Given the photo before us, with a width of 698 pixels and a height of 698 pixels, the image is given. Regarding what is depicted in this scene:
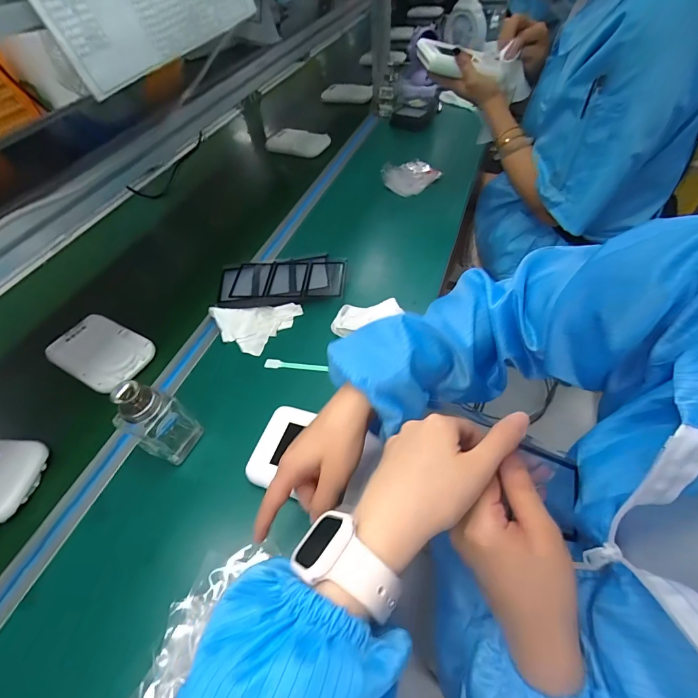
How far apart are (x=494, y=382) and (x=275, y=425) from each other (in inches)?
10.19

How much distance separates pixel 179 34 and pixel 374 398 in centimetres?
45.2

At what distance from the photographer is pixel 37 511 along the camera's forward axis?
426 mm

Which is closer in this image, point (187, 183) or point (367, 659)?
point (367, 659)

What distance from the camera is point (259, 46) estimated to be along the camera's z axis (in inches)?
28.63

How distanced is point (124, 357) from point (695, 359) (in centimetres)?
61.0

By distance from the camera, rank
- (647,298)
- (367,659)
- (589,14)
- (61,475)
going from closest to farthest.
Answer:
(367,659)
(647,298)
(61,475)
(589,14)

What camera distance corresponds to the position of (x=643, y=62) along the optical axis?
1.600 feet

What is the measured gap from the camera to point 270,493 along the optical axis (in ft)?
1.026

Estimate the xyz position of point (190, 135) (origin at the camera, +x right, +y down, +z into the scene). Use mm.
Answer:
(-408, -547, 955)

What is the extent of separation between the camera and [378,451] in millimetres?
396

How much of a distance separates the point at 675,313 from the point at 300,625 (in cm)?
29.1

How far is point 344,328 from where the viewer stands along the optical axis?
530 mm

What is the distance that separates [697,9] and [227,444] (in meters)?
0.843

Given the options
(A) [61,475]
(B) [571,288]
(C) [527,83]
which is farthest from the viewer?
(C) [527,83]

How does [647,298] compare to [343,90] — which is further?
[343,90]

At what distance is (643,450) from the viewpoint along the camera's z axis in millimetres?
246

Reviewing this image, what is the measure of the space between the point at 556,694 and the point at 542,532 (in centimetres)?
8.6

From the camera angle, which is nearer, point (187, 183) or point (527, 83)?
point (527, 83)

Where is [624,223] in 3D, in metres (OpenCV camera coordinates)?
(0.506, -0.230, 0.682)

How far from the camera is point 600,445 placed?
0.290m

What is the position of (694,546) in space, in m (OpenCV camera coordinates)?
(0.188, 0.107, 0.202)

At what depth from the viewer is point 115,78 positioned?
0.353 metres
